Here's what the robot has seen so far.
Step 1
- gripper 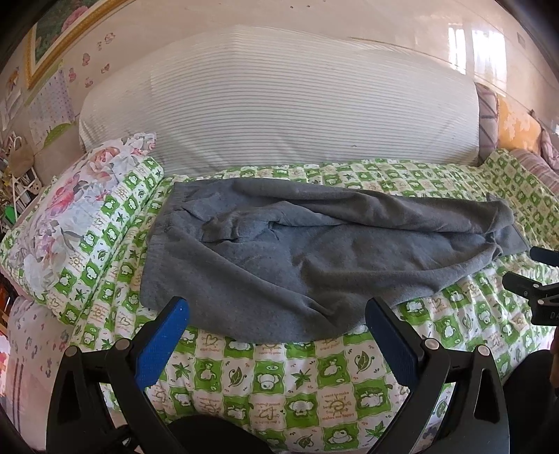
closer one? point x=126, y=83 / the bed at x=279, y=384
The bed at x=279, y=384
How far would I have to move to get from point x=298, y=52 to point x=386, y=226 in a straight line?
About 18.0 in
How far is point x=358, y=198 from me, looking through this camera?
About 13.7 in
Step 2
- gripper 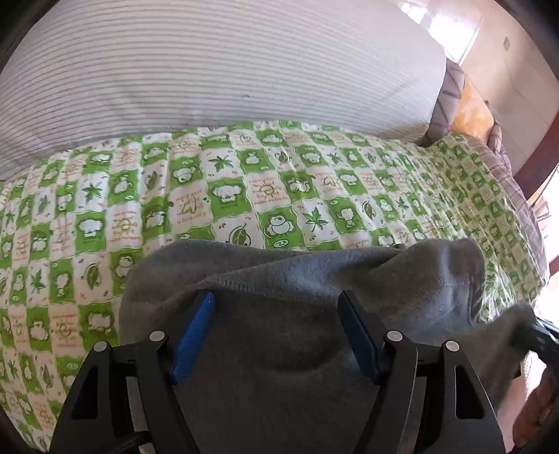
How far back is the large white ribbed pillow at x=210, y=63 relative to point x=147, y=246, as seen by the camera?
About 1.9 in
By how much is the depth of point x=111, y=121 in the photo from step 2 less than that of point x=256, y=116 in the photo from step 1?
10.6 in
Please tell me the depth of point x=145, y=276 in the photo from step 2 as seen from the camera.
About 4.7 in
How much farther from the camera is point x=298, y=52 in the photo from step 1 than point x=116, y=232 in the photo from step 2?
8.6 in
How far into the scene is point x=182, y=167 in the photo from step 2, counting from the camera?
About 8.4 in
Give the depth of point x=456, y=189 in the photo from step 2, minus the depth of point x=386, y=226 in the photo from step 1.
2.3 in
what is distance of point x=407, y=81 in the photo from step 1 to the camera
About 16.6 in
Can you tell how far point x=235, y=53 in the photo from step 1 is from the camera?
About 14.8 in
